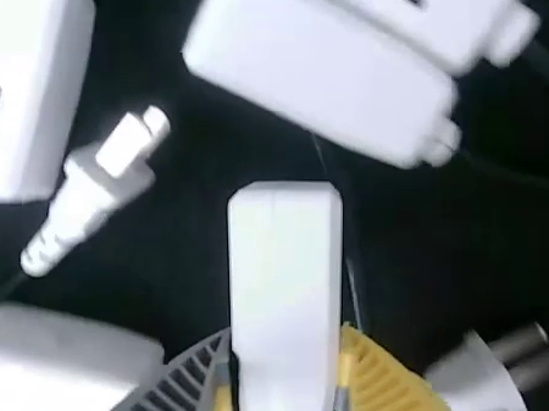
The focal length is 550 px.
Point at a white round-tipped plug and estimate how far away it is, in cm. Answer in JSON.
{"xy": [94, 199], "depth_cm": 12.4}
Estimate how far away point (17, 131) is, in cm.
11.6
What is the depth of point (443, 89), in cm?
10.6
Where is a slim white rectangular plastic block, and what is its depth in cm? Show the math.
Pixel: (284, 249)
Edges: (231, 320), (340, 320)
Size in pixels = 340 - 231 = 109 px
Actual size ≈ 2.3 cm
Depth = focal length × actual size / size in pixels = 550 × 2.3 / 109 = 11.6 cm
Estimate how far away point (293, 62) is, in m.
0.099
